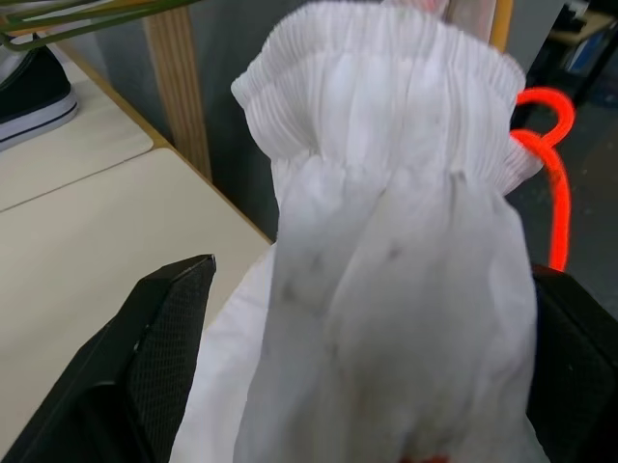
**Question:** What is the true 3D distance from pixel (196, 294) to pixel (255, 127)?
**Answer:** 5.0 cm.

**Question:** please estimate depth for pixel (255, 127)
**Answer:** 10.8 cm.

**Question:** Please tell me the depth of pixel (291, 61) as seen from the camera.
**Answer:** 9.6 cm.

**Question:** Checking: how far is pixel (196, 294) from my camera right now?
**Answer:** 8.7 cm.

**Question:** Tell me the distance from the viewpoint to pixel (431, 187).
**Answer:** 7.5 cm.

